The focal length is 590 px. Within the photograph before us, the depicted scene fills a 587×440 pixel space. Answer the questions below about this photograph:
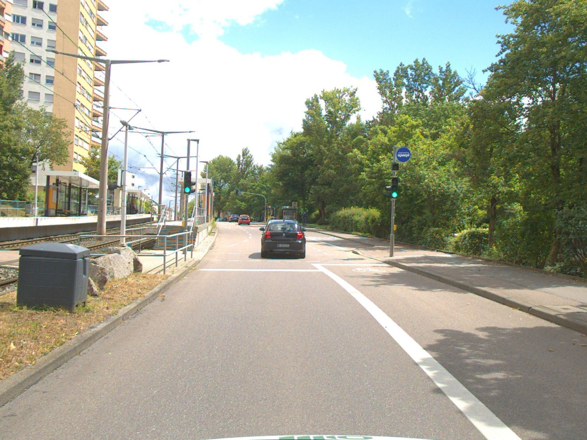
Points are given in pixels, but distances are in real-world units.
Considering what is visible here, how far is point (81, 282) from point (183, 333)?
1568 millimetres

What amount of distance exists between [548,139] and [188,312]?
12.3m

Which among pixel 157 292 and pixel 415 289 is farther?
pixel 415 289

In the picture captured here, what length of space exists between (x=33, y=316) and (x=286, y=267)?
36.7 feet

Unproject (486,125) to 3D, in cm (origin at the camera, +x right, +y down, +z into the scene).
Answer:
(554, -258, 1694)

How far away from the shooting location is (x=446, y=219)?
30154 mm

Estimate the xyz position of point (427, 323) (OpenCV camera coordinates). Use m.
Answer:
(1.99, 1.47, 8.79)

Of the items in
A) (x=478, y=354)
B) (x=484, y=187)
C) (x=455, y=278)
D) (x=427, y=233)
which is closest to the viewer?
(x=478, y=354)

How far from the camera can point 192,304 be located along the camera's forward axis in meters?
10.4

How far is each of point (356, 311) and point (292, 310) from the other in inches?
42.0

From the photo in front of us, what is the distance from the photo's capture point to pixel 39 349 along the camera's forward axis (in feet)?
20.2

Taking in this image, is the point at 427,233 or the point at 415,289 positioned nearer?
the point at 415,289

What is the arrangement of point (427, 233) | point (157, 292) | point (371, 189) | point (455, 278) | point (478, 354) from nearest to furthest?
point (478, 354) → point (157, 292) → point (455, 278) → point (427, 233) → point (371, 189)

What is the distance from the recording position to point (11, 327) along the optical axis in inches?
268

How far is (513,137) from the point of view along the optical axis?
16650 mm

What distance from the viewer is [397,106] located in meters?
76.4

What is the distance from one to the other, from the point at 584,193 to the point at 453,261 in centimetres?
561

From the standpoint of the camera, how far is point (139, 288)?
1120 cm

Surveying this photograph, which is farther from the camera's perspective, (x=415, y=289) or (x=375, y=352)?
(x=415, y=289)

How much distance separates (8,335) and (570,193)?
44.7 feet

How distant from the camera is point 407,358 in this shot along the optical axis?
6574mm

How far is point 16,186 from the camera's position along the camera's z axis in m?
53.3

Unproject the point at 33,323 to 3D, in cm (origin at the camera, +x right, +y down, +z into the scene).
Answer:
(-308, 117, 703)
